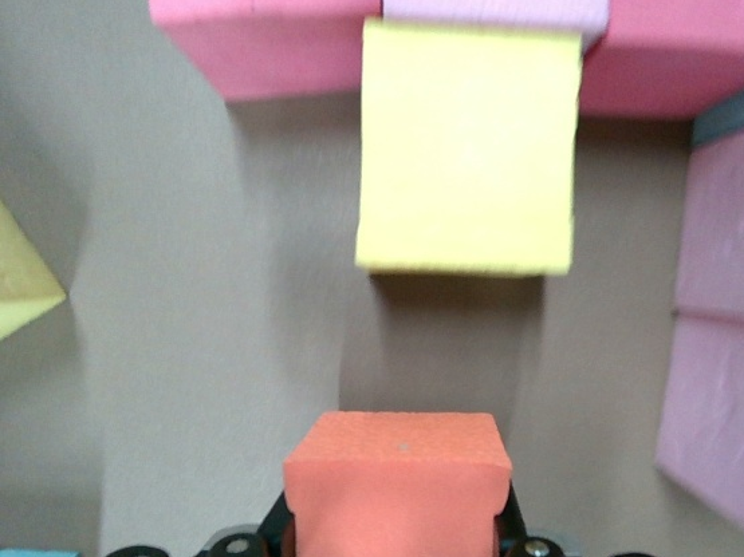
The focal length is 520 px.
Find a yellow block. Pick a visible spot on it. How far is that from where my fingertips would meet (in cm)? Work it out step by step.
Where the fingertips would meet: pixel (400, 517), depth ≈ 16.4 cm
Yellow block: pixel (469, 109), depth ≈ 13.9 cm
Ahead = object depth − fingertip depth = 13.9 − 16.4 = -2.5 cm
Right of the fingertips ≈ 2.0 cm
Down from the fingertips ≈ -11.9 cm
Total distance = √(ahead² + right² + down²) = √((-2.5)² + 2.0² + (-11.9)²) = 12.3 cm
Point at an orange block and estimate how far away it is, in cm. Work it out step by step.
Position in the image: (394, 496)
Edge pixels: (296, 524), (493, 526)
Apparent span = √((493 − 296)² + (526 − 524)²) = 197 px
True span ≈ 4.8 cm
Distance = focal length × true span ÷ apparent span = 520 × 4.8 ÷ 197 = 12.7 cm
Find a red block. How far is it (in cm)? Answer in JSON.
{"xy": [674, 54], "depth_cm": 14.8}
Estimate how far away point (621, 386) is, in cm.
21.0
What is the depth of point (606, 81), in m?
0.17
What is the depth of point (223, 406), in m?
0.20
